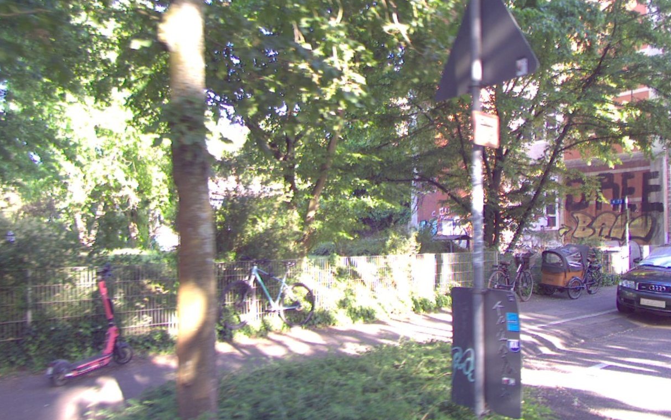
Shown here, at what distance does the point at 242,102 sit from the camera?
4.39m

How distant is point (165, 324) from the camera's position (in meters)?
8.49

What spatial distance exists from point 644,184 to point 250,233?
644 inches

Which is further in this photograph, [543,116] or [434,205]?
[434,205]

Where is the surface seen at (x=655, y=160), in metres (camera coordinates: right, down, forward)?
(11.09, -1.65, 19.95)

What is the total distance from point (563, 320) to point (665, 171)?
40.8ft

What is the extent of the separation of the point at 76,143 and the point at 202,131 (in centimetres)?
2807

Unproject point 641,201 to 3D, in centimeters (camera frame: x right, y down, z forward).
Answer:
(1083, -28, 2027)

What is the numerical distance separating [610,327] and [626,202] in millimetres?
12401

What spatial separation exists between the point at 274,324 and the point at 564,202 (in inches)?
539

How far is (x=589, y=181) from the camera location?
18.8m

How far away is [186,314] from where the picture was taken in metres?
9.13

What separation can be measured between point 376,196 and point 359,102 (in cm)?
827

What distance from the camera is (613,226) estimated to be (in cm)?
2096

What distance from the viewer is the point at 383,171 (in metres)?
14.6

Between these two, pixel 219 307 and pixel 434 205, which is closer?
pixel 219 307

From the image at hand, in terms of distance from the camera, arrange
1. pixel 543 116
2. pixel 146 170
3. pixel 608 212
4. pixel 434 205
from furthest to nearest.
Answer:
pixel 146 170, pixel 434 205, pixel 608 212, pixel 543 116

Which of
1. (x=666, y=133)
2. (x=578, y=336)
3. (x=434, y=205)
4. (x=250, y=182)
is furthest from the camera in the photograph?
(x=434, y=205)

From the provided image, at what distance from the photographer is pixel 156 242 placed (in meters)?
11.1

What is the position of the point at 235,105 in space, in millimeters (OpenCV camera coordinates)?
(-795, -788, 4326)

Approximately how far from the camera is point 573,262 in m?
13.5

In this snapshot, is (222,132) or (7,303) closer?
(222,132)

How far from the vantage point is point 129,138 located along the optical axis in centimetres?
2815
